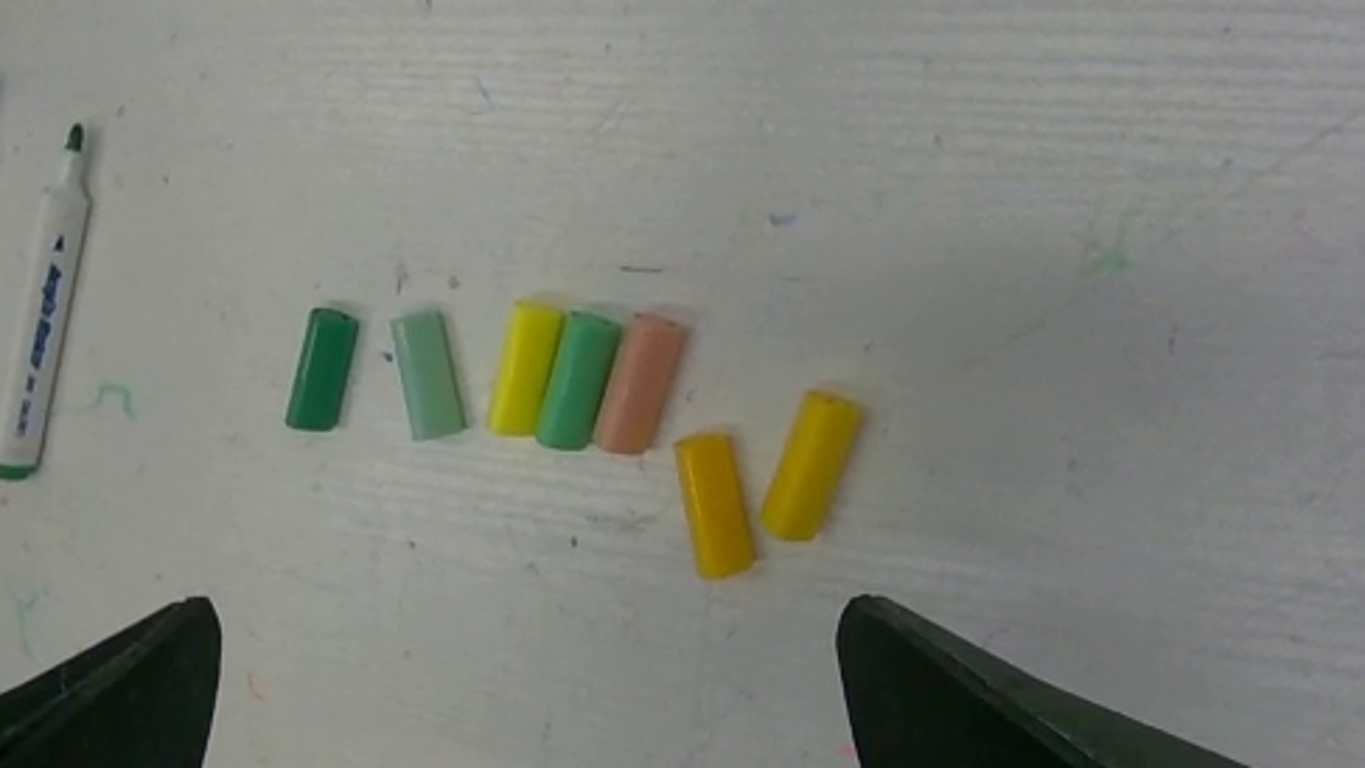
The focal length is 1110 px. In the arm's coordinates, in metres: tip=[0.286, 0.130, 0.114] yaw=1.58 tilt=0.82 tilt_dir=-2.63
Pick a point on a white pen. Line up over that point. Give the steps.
White pen: at (51, 273)
Where the gripper would land: (751, 433)
Gap right in the picture ≈ -0.204 m
Gap up in the picture ≈ 0.031 m
Picture right, in the arm's axes = (cos(yaw), sin(yaw)) = (cos(1.58), sin(1.58)) = (-0.009, 1.000)
Picture up, in the arm's axes = (-sin(yaw), cos(yaw)) = (-1.000, -0.009)
Move = gap right * picture right + gap up * picture up = -0.204 * (-0.009, 1.000) + 0.031 * (-1.000, -0.009) = (-0.029, -0.204) m
Goal = tip + move = (0.286, 0.130) + (-0.029, -0.204) = (0.257, -0.074) m
Distance to move = sqrt((-0.029)^2 + (-0.204)^2) = 0.206 m
Lined up already (within 0.02 m)? 0.206 >= 0.02, so no
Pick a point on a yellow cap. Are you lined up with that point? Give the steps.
Yellow cap: at (825, 433)
Where the gripper would land: (751, 433)
Gap right in the picture ≈ 0.017 m
Gap up in the picture ≈ 0.003 m
Picture right, in the arm's axes = (cos(yaw), sin(yaw)) = (cos(1.58), sin(1.58)) = (-0.009, 1.000)
Picture up, in the arm's axes = (-sin(yaw), cos(yaw)) = (-1.000, -0.009)
Move = gap right * picture right + gap up * picture up = 0.017 * (-0.009, 1.000) + 0.003 * (-1.000, -0.009) = (-0.003, 0.017) m
Goal = tip + move = (0.286, 0.130) + (-0.003, 0.017) = (0.283, 0.147) m
Distance to move = sqrt((-0.003)^2 + 0.017^2) = 0.017 m
Lined up (within 0.02 m)? 0.017 < 0.02, so yes
